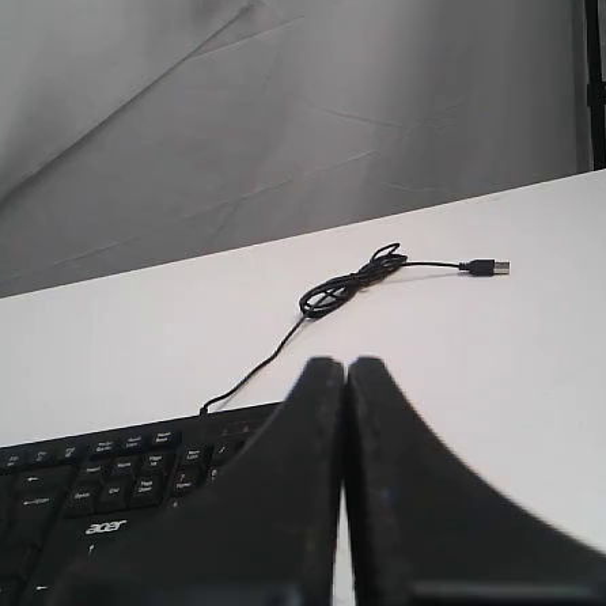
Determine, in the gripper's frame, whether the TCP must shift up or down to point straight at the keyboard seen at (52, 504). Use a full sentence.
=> For pointing at the keyboard seen at (52, 504), the required vertical shift in the gripper's own frame is down.
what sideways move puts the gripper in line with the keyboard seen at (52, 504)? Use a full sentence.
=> The off-center distance of the keyboard seen at (52, 504) from the gripper centerline is 159 mm to the left.
